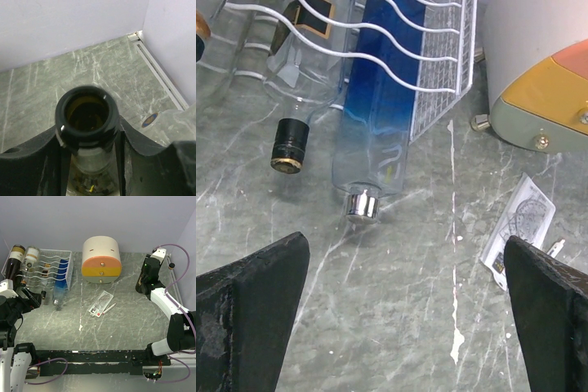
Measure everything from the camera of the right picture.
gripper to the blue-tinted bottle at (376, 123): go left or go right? left
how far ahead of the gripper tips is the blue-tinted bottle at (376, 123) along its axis 226 mm
